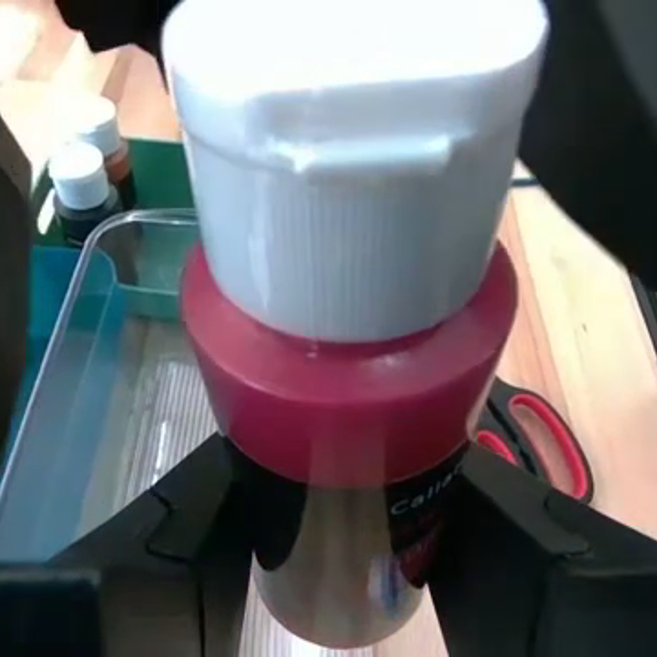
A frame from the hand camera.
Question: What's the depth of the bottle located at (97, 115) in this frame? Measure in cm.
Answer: Roughly 31.3 cm from the viewpoint.

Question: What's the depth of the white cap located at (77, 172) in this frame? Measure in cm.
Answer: Roughly 28.6 cm from the viewpoint.

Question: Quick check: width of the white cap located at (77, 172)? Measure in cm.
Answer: I'd put it at 2.5 cm.

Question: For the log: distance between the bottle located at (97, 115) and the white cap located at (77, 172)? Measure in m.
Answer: Just about 0.046 m.

